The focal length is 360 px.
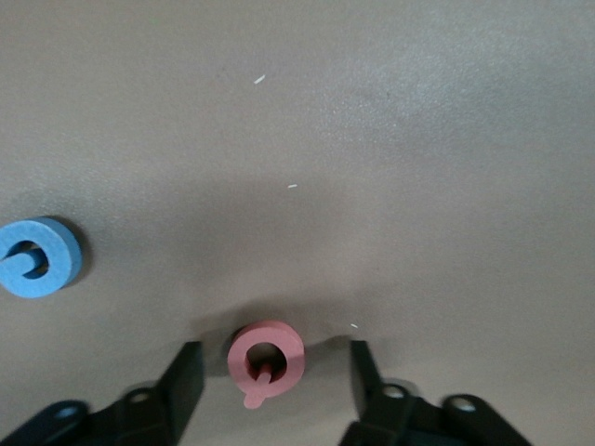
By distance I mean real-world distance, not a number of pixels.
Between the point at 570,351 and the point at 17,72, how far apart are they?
0.844ft

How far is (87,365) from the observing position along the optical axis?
0.508ft

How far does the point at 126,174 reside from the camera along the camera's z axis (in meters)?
0.142

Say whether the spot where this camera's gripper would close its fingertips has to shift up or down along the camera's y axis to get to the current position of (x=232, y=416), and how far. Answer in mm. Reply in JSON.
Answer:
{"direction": "down", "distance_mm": 27}

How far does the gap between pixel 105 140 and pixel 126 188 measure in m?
0.020

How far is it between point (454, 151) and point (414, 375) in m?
0.099

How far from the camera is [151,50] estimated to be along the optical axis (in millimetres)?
135

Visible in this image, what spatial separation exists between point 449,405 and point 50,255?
150 mm

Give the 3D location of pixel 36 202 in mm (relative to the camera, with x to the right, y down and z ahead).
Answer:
(-105, -9, 143)

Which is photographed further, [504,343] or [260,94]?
[504,343]

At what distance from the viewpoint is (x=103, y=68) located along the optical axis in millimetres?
135

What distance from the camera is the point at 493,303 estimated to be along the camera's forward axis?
15.6 centimetres

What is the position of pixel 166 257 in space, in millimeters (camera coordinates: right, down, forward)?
(-55, 14, 148)

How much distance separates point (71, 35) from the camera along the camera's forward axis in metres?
0.133

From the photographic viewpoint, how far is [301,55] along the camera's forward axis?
0.448ft

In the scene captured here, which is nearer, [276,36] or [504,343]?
[276,36]

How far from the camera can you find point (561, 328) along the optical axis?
159 mm

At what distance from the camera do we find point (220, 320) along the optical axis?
0.503 feet

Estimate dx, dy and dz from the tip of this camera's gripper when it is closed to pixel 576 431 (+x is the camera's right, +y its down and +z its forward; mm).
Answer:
(141, 38, 4)

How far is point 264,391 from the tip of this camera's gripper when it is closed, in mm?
17

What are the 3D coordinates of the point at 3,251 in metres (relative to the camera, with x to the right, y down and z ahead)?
(-0.115, 0.010, 0.139)

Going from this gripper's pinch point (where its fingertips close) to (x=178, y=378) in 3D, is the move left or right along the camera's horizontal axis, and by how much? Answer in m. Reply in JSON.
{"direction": "left", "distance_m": 0.032}

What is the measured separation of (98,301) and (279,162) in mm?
96

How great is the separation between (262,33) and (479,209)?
0.365ft
